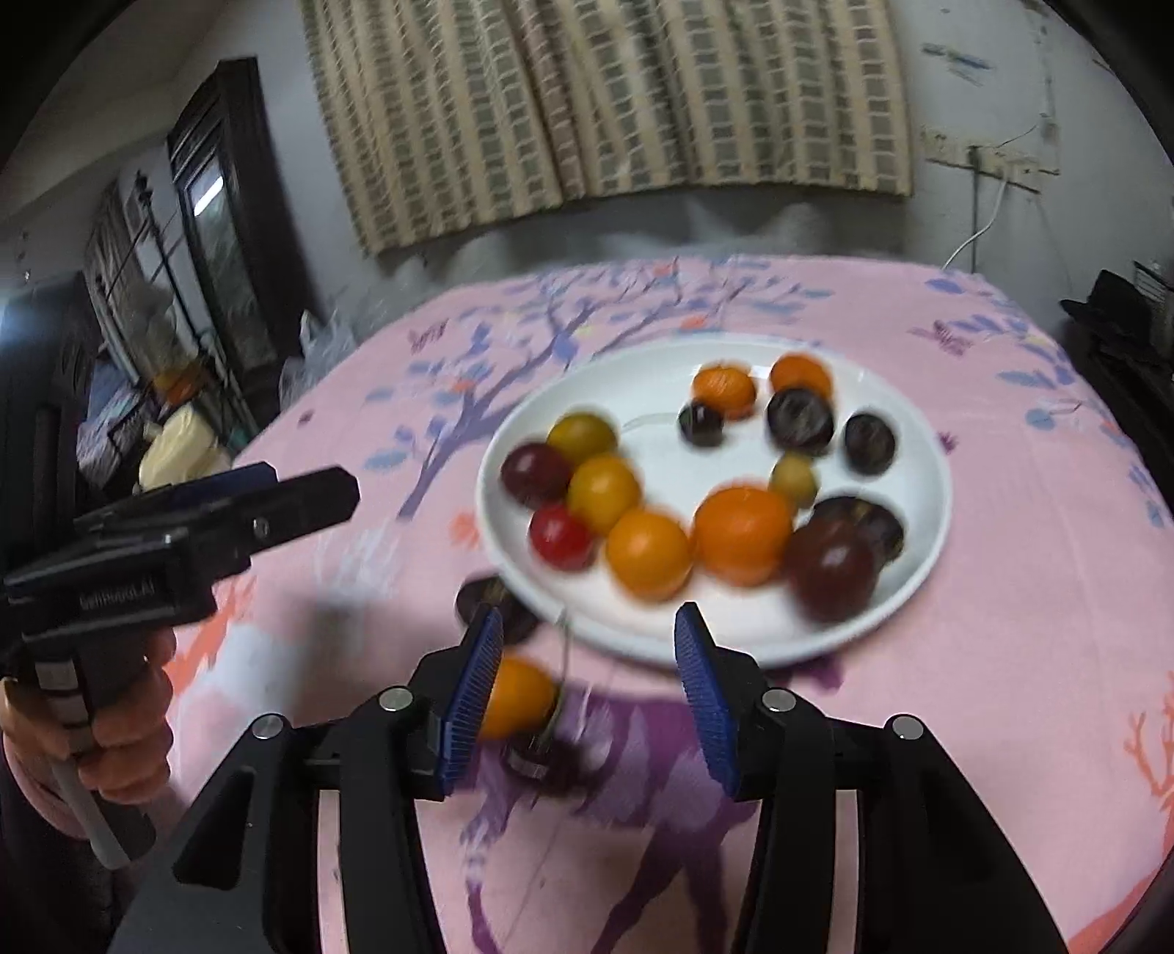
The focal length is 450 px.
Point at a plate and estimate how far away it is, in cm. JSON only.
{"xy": [637, 385], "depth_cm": 31.9}
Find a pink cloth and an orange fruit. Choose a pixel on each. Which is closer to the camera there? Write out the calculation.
Pink cloth: at (560, 879), depth ≈ 12.0 cm
Orange fruit: at (646, 551), depth ≈ 17.8 cm
Comparison: 12.0 < 17.8
Closer: pink cloth
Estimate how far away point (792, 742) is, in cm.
6.5
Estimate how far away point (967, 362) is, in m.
0.28
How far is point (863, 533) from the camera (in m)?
0.14
